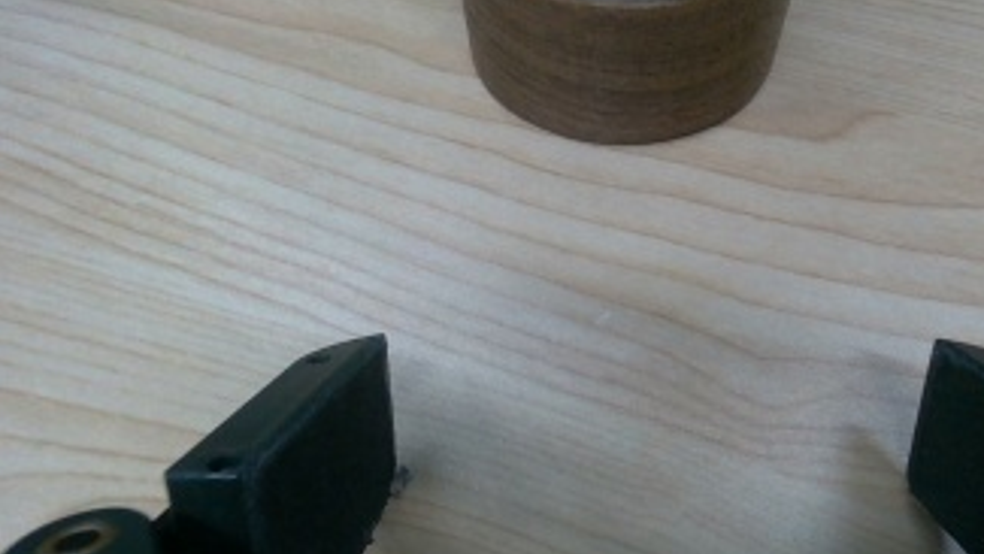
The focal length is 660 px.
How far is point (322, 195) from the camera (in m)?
0.130
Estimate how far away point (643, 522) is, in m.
0.100
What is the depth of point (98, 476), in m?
0.103
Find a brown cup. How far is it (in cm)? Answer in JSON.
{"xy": [616, 68], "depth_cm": 11.9}
